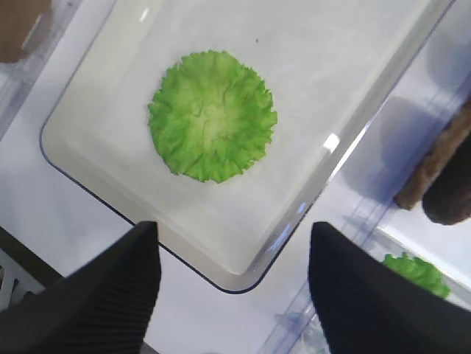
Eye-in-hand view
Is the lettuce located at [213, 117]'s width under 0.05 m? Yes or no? No
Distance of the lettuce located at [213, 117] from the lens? The lettuce located at [213, 117] sits about 32.1 cm away.
